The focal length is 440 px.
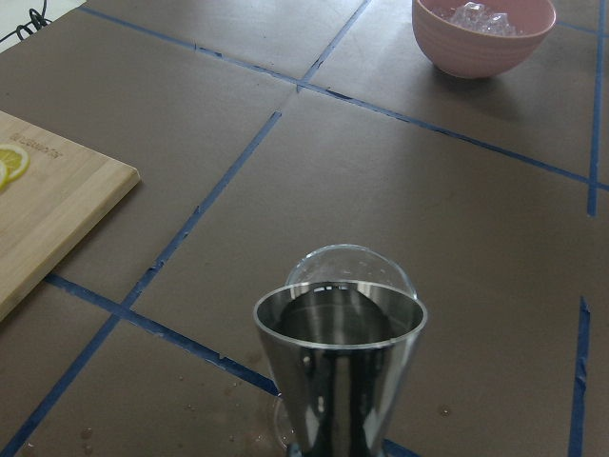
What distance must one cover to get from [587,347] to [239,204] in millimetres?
368

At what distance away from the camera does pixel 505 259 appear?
0.461 m

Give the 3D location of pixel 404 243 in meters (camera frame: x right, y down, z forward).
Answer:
(0.105, 0.013, 0.465)

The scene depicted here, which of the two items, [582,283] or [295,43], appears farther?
[295,43]

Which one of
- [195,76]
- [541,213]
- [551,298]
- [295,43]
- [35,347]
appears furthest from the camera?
[295,43]

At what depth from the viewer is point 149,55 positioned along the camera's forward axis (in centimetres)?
63.5

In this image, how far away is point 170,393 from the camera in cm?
36.0

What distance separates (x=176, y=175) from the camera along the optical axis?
19.74 inches

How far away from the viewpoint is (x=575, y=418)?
1.207 ft

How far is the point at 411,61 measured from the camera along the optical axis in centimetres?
67.0

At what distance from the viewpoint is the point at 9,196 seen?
448mm

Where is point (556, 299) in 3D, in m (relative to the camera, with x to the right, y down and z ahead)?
(0.248, 0.067, 0.436)

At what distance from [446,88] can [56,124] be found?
521 mm

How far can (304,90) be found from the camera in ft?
2.000

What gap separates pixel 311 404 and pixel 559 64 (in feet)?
2.344

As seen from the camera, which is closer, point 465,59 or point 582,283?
point 582,283

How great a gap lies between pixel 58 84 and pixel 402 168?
46.3 cm
